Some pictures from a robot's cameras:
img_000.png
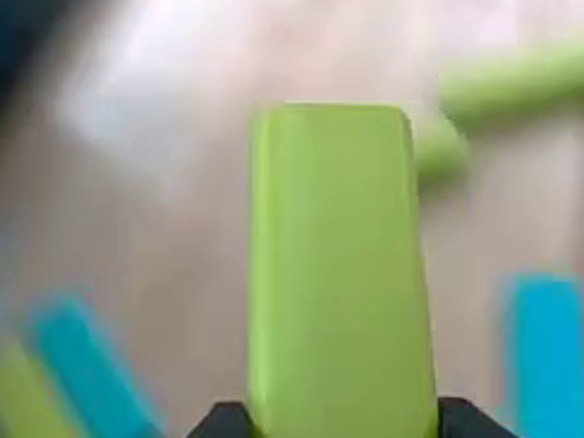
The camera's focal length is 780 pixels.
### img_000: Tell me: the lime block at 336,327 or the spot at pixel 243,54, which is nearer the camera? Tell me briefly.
Looks like the lime block at 336,327.

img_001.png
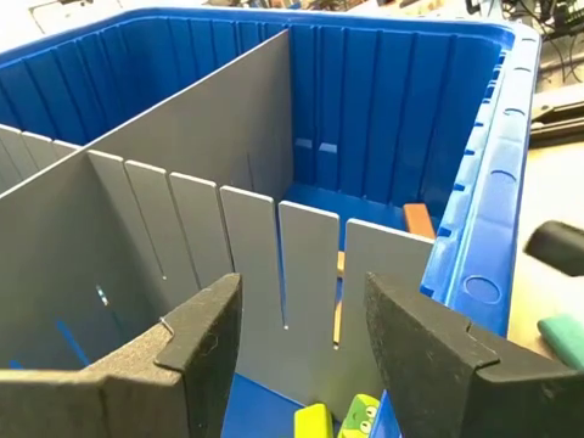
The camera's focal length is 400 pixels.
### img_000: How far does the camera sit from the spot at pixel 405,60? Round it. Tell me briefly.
35 cm.

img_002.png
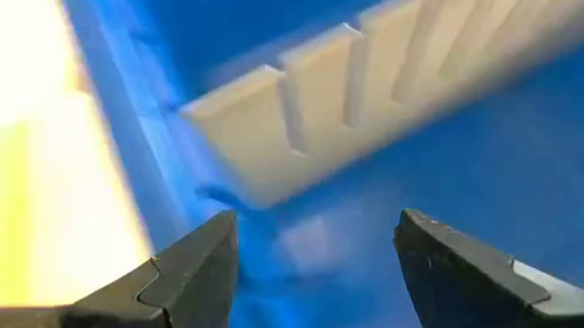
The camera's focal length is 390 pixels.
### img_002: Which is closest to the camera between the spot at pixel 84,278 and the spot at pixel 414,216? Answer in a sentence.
That would be the spot at pixel 414,216.

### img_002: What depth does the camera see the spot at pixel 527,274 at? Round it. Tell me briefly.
Somewhere near 7 cm.

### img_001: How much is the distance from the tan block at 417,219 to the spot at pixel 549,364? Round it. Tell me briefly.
approx 28 cm

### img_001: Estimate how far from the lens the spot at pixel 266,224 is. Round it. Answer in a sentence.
I'd estimate 17 cm.

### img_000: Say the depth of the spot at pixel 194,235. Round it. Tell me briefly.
Roughly 32 cm from the viewpoint.

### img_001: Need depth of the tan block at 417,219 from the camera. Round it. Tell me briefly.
33 cm from the camera.

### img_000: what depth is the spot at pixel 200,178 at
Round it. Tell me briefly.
Close to 34 cm.

